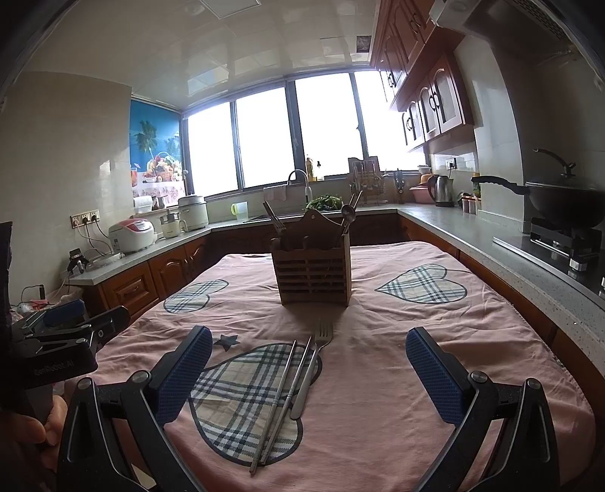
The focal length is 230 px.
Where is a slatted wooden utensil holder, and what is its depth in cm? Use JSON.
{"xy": [309, 274], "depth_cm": 45.0}
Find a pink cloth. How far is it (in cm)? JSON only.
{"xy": [374, 431], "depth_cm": 17.8}
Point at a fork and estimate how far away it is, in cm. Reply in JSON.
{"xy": [322, 337], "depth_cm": 35.2}
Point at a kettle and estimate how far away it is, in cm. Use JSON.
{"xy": [439, 183], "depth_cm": 140.7}
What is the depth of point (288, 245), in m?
0.492
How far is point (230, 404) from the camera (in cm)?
23.4
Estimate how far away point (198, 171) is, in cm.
242.7
